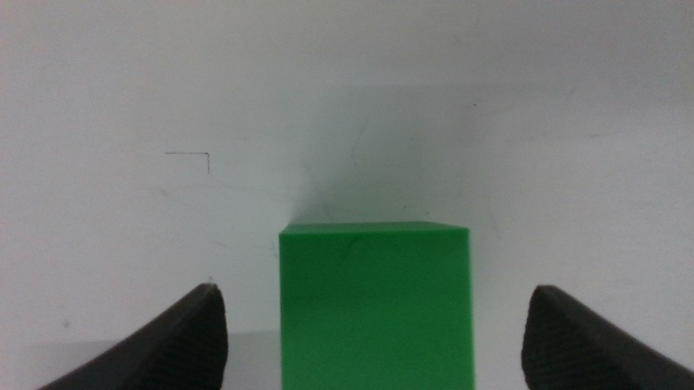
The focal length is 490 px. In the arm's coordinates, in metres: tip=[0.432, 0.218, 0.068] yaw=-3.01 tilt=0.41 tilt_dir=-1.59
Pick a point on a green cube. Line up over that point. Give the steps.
Green cube: at (377, 303)
Where the gripper would land: (369, 314)
Offset right in the image ≈ 0.003 m
Offset up in the image ≈ 0.004 m
Image right, in the arm's axes = (cos(yaw), sin(yaw)) = (cos(-3.01), sin(-3.01)) = (-0.991, -0.131)
Image up, in the arm's axes = (-sin(yaw), cos(yaw)) = (0.131, -0.991)
Move = offset right × image right + offset up × image up = 0.003 × (-0.991, -0.131) + 0.004 × (0.131, -0.991) = (-0.002, -0.004) m
New position = tip + move = (0.432, 0.218) + (-0.002, -0.004) = (0.430, 0.214) m
Distance to move = √((-0.002)² + (-0.004)²) = 0.004 m
Lined up before the move (within 0.02 m)? 0.004 < 0.02, so yes
